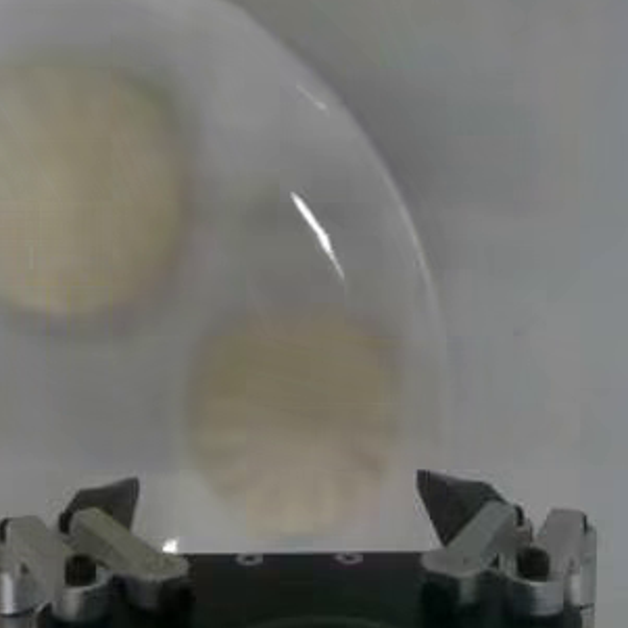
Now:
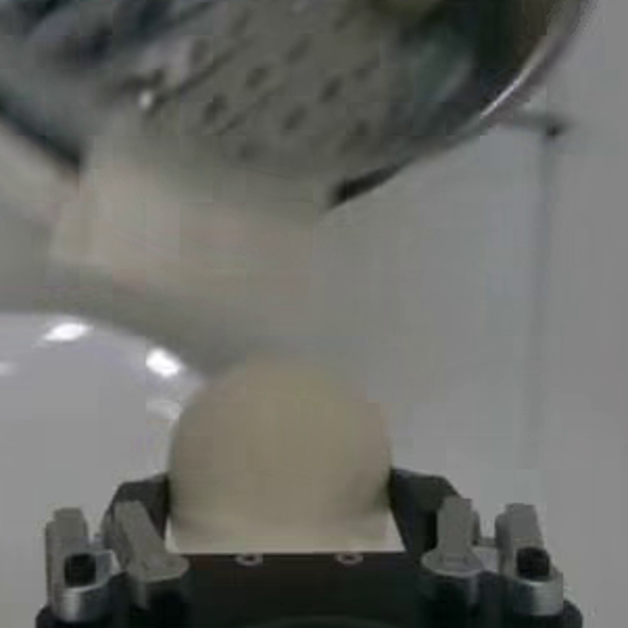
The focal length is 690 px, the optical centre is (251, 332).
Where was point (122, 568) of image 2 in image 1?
on the gripper
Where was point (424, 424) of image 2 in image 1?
[620, 200]
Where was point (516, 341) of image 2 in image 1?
out of view
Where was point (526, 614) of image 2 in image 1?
on the gripper
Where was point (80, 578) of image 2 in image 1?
on the gripper
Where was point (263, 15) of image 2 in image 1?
out of view
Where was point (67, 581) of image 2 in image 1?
on the gripper
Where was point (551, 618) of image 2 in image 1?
on the gripper
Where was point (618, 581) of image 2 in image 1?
out of view
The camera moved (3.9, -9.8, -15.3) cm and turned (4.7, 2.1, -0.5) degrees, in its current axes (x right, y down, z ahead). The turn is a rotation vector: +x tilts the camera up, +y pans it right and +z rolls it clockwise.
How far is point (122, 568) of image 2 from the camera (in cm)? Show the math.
In image 1: it moves with the camera, so can't triangulate
Estimated depth ≈ 15.9 cm
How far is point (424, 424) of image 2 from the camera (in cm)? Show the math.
In image 1: (620, 200)
Lens distortion: small
With the camera's turn undone = (620, 200) rotated by (-4.7, -2.1, 0.5) degrees = (585, 263)
Disparity in x = 585 - 424 = 161 px
Pixels from centre = 585 - 251 = 334 px
Depth = (focal length · move right - pixels from centre · move ahead) / disparity = (690 · 3.9 - 334 · (-15.3)) / 161 = (2691 - (-5110.2)) / 161 = 7801.2 / 161 = 48.5 cm
